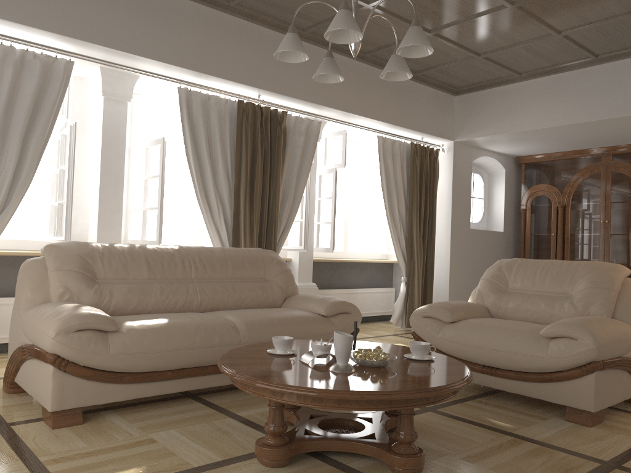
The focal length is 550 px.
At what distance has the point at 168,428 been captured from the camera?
268cm

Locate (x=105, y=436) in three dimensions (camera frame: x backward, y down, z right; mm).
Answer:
(-2529, 928, -974)

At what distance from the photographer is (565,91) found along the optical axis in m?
5.69

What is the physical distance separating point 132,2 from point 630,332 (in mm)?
4058

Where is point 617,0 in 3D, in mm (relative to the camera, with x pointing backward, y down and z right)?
(-4181, -1808, 2313)

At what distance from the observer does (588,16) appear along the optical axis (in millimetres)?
4488

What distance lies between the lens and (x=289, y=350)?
273cm

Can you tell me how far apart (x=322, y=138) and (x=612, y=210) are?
3644 mm

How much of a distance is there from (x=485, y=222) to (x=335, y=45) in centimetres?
362

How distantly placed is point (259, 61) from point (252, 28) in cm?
29

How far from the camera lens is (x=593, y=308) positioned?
11.4 ft

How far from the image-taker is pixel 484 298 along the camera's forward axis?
13.4 ft

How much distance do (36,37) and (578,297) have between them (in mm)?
4060

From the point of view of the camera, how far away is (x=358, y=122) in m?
5.94

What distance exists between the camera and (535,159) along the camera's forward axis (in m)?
7.37

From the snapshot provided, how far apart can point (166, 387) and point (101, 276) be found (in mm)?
840

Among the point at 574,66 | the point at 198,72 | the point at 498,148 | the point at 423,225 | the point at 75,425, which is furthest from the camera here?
the point at 498,148

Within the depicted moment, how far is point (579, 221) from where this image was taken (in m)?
6.94

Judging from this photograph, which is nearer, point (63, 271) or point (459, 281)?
point (63, 271)

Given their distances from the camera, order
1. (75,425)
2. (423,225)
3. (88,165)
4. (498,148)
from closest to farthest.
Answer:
(75,425)
(88,165)
(423,225)
(498,148)

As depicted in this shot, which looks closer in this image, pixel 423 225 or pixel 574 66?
pixel 574 66

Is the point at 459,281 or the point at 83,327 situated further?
the point at 459,281

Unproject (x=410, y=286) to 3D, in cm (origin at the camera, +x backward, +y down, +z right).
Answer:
(-633, 57, 110)
